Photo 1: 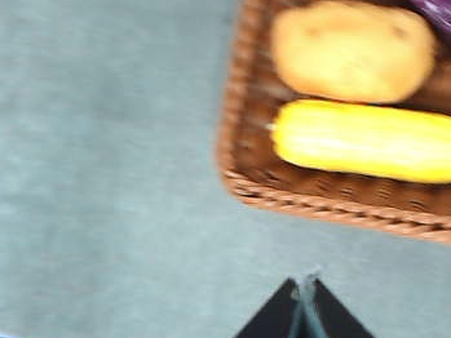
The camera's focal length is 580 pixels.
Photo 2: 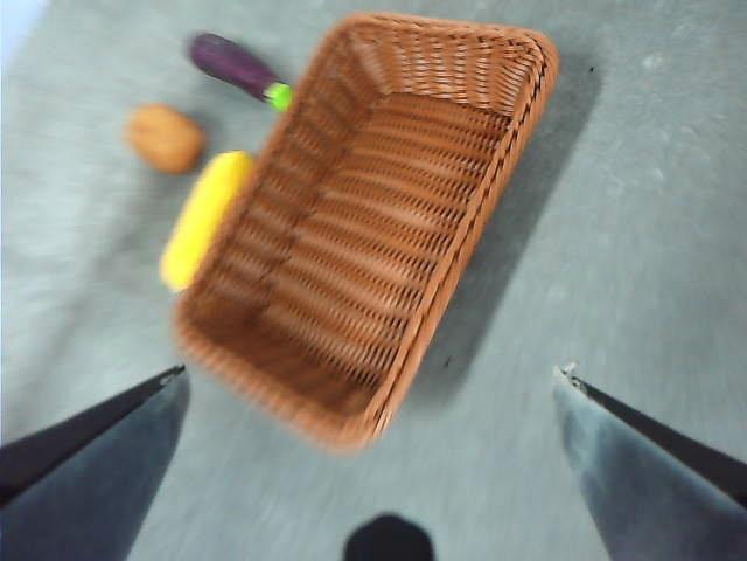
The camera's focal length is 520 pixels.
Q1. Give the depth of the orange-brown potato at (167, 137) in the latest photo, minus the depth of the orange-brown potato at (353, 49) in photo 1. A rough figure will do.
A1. 161 mm

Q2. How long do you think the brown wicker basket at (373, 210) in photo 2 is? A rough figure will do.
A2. 290 mm

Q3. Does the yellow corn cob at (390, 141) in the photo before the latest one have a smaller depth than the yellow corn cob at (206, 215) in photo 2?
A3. Yes

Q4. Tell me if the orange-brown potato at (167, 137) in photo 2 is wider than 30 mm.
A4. Yes

